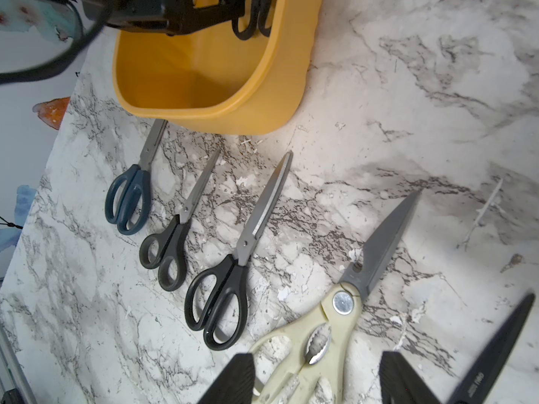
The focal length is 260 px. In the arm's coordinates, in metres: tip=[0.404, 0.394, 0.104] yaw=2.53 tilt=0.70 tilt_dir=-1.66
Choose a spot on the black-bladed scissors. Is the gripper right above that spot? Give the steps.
Black-bladed scissors: pixel (470, 394)
Spot straight below the gripper: (355, 323)
Offset right in the picture ≈ 0.064 m
Offset up in the picture ≈ -0.031 m
Picture right, in the arm's axes = (cos(yaw), sin(yaw)) = (cos(2.53), sin(2.53)) = (-0.819, 0.574)
Picture up, in the arm's axes = (-sin(yaw), cos(yaw)) = (-0.574, -0.819)
Move = offset right * picture right + offset up * picture up = 0.064 * (-0.819, 0.574) + (-0.031) * (-0.574, -0.819) = (-0.035, 0.062) m
Target = tip + move = (0.404, 0.394) + (-0.035, 0.062) = (0.369, 0.456) m
Distance to move = sqrt((-0.035)^2 + 0.062^2) = 0.071 m
Lined up (within 0.02 m)? 0.071 >= 0.02, so no
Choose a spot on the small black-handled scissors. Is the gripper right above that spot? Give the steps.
Small black-handled scissors: pixel (230, 271)
Spot straight below the gripper: (355, 323)
Offset right in the picture ≈ -0.106 m
Offset up in the picture ≈ 0.029 m
Picture right, in the arm's axes = (cos(yaw), sin(yaw)) = (cos(2.53), sin(2.53)) = (-0.819, 0.574)
Picture up, in the arm's axes = (-sin(yaw), cos(yaw)) = (-0.574, -0.819)
Move = offset right * picture right + offset up * picture up = -0.106 * (-0.819, 0.574) + 0.029 * (-0.574, -0.819) = (0.070, -0.085) m
Target = tip + move = (0.404, 0.394) + (0.070, -0.085) = (0.474, 0.309) m
Distance to move = sqrt(0.070^2 + (-0.085)^2) = 0.110 m
Lined up (within 0.02 m)? 0.110 >= 0.02, so no
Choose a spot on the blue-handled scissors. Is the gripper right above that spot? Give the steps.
Blue-handled scissors: pixel (134, 180)
Spot straight below the gripper: (355, 323)
Offset right in the picture ≈ -0.234 m
Offset up in the picture ≈ 0.116 m
Picture right, in the arm's axes = (cos(yaw), sin(yaw)) = (cos(2.53), sin(2.53)) = (-0.819, 0.574)
Picture up, in the arm's axes = (-sin(yaw), cos(yaw)) = (-0.574, -0.819)
Move = offset right * picture right + offset up * picture up = -0.234 * (-0.819, 0.574) + 0.116 * (-0.574, -0.819) = (0.125, -0.229) m
Target = tip + move = (0.404, 0.394) + (0.125, -0.229) = (0.529, 0.165) m
Distance to move = sqrt(0.125^2 + (-0.229)^2) = 0.261 m
Lined up (within 0.02 m)? 0.261 >= 0.02, so no
